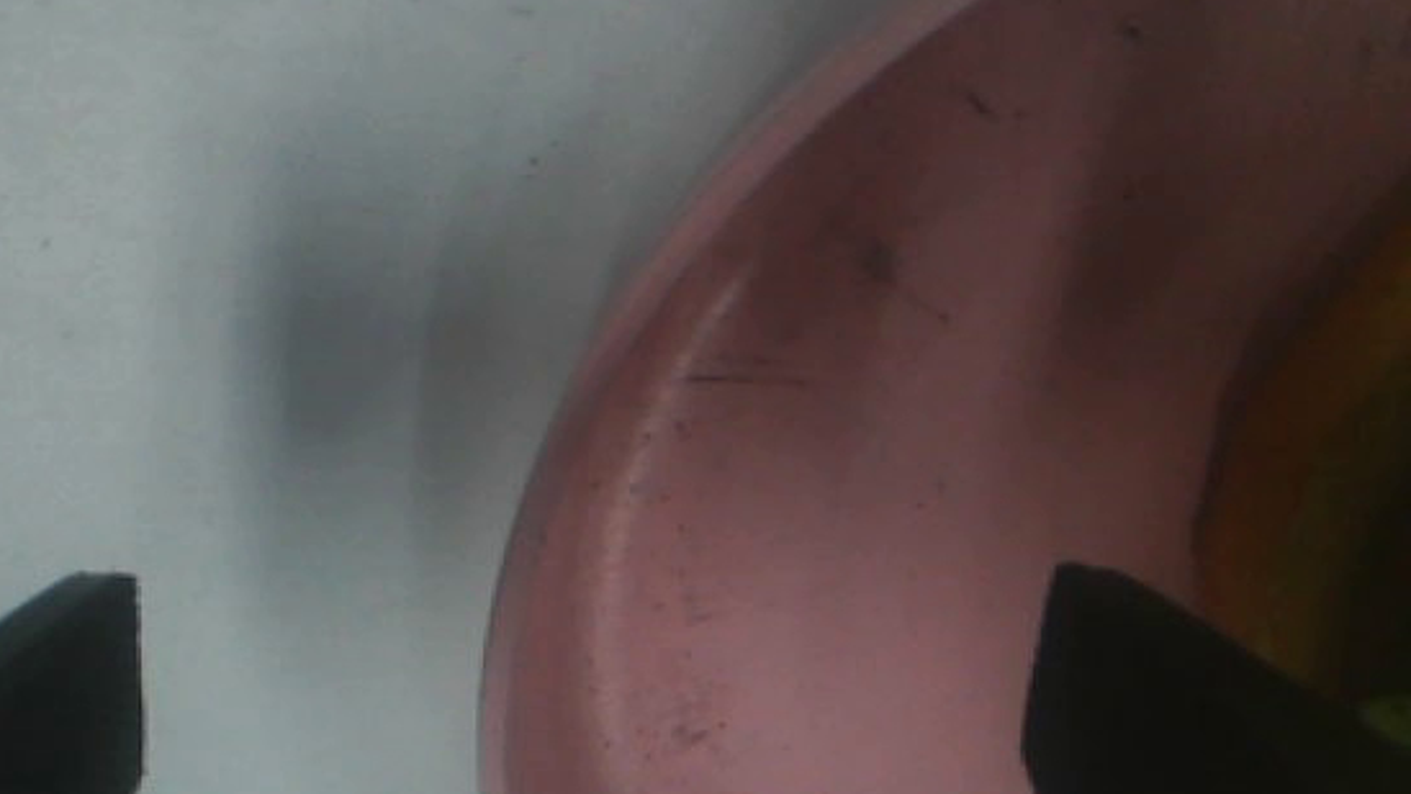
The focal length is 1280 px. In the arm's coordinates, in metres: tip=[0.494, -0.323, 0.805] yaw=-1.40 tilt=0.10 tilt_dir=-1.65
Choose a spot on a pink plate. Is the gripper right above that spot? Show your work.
Pink plate: at (872, 615)
Spot straight below the gripper: (555, 479)
Offset right in the image ≈ 0.041 m
Offset up in the image ≈ -0.021 m
Image right, in the arm's axes = (cos(yaw), sin(yaw)) = (cos(-1.40), sin(-1.40)) = (0.170, -0.985)
Image up, in the arm's axes = (-sin(yaw), cos(yaw)) = (0.985, 0.170)
Move = offset right × image right + offset up × image up = 0.041 × (0.170, -0.985) + (-0.021) × (0.985, 0.170) = (-0.014, -0.044) m
Goal = tip + move = (0.494, -0.323) + (-0.014, -0.044) = (0.480, -0.367) m
Length of the move = √((-0.014)² + (-0.044)²) = 0.046 m
Lined up (within 0.02 m)? 0.046 ≥ 0.02, so no
